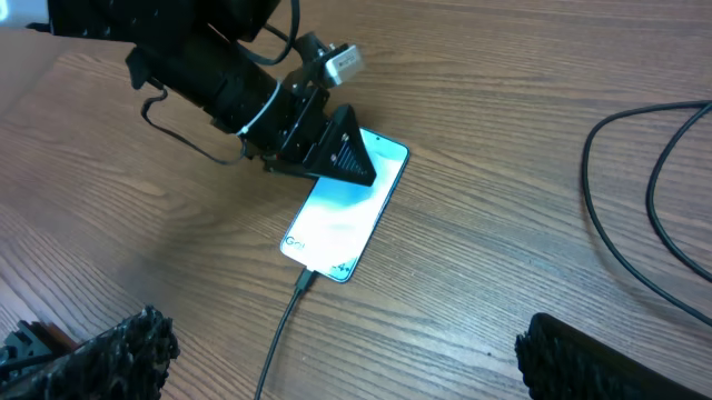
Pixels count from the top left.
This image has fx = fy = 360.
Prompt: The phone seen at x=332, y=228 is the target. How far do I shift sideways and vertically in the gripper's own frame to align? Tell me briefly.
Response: Move 2.3 cm to the left and 10.9 cm down.

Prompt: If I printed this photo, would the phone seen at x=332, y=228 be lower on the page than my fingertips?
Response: No.

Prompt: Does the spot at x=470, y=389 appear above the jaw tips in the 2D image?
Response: No.

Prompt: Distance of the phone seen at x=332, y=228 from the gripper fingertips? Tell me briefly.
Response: My estimate: 27.3 cm.

